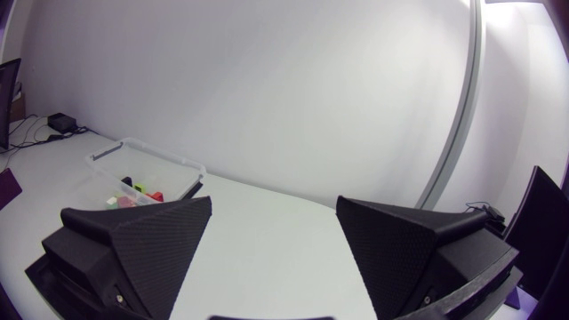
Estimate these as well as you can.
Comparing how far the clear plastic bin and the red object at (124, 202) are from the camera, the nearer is the red object.
